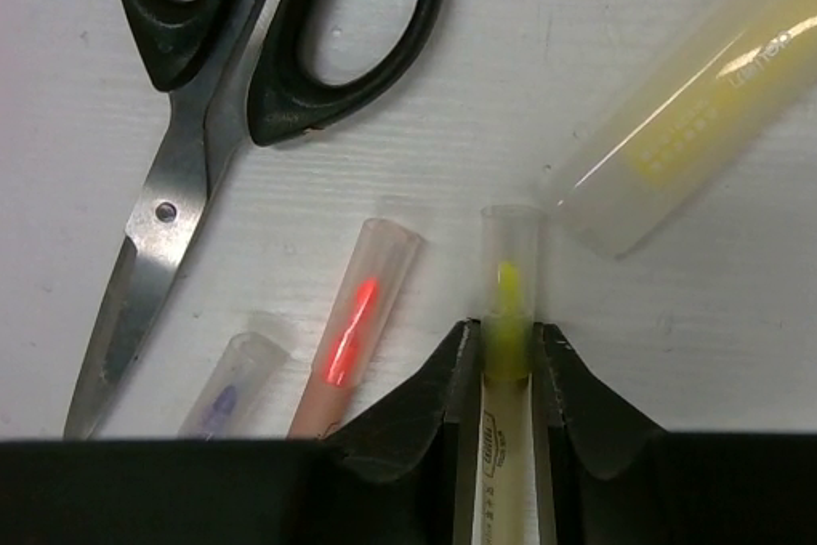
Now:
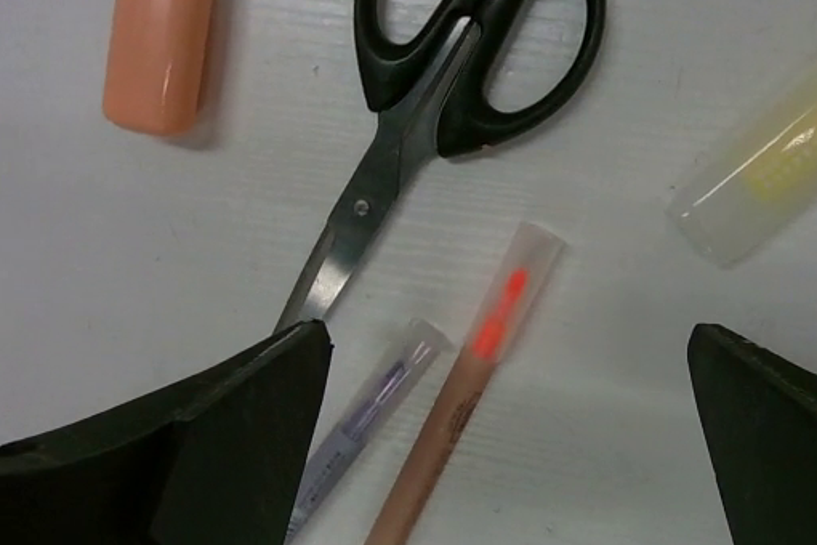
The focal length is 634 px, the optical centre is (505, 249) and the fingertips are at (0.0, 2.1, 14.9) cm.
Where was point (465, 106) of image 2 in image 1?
[278, 81]
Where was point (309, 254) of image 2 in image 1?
[111, 271]
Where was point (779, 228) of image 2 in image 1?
[674, 211]
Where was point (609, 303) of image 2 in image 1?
[483, 308]
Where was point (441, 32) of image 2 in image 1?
out of view
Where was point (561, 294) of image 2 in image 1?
[424, 300]
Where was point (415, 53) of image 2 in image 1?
[203, 13]
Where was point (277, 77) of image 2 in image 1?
[36, 48]
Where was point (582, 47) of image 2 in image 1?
out of view
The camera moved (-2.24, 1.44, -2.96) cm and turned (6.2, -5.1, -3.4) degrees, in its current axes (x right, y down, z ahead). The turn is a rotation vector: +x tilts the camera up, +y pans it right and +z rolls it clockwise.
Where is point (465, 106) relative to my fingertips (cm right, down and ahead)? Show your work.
Match in image 1: (278, 81)
Lens distortion: small
With the camera's turn undone = (278, 81) rotated by (-6.2, 5.1, 3.4) degrees = (352, 145)
Shift in x = 352 − 465 = -113 px
Pixels from centre = 352 − 505 = -153 px
Depth = (focal length × move right − pixels from centre × move ahead) ÷ shift = (634 × (-2.24) − (-153) × (-2.96)) ÷ (-113) = (-1420.16 − 452.88) ÷ (-113) = -1873.04 ÷ (-113) = 16.6 cm
Right of the camera = (x − centre x) × depth ÷ focal length = (465 − 505) × 16.6 ÷ 634 = -1.0 cm
Down from the camera = (y − centre y) × depth ÷ focal length = (106 − 249) × 16.6 ÷ 634 = -3.7 cm
From the fingertips = (right, down, depth) − fingertips = (-1.0, -3.7, 16.6) − (0.0, 2.1, 14.9) = (-1.0, -5.8, 1.7) cm
Would the fingertips close on that exact spot? no
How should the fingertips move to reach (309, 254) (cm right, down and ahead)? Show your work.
Match in image 1: (111, 271)
Lens distortion: small
With the camera's turn undone = (111, 271) rotated by (-6.2, 5.1, 3.4) degrees = (180, 317)
Shift in x = 180 − 309 = -129 px
Pixels from centre = 180 − 505 = -325 px
Depth = (focal length × move right − pixels from centre × move ahead) ÷ shift = (634 × (-2.24) − (-325) × (-2.96)) ÷ (-129) = (-1420.16 − 962) ÷ (-129) = -2382.16 ÷ (-129) = 18.5 cm
Right of the camera = (x − centre x) × depth ÷ focal length = (309 − 505) × 18.5 ÷ 634 = -5.7 cm
Down from the camera = (y − centre y) × depth ÷ focal length = (254 − 249) × 18.5 ÷ 634 = 0.1 cm
From the fingertips = (right, down, depth) − fingertips = (-5.7, 0.1, 18.5) − (0.0, 2.1, 14.9) = (-5.7, -2.0, 3.6) cm
Would the fingertips close on that exact spot? no
